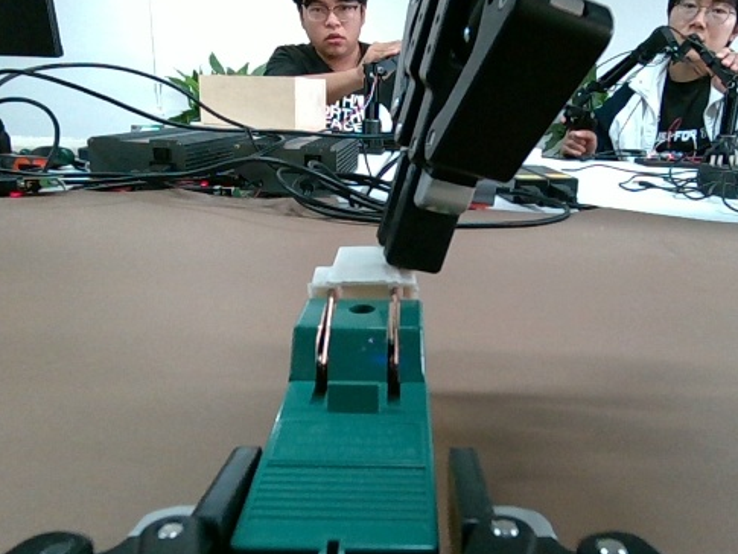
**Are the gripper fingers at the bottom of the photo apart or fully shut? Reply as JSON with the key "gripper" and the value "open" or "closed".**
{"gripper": "open"}

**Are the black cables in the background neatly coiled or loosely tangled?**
The black cables are loosely tangled.

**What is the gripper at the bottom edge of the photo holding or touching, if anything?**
It has a green plastic device with copper-coloured metal strips between its fingers.

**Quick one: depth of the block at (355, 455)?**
It's 147 mm away.

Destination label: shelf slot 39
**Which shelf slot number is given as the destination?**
The destination is shelf slot 39.

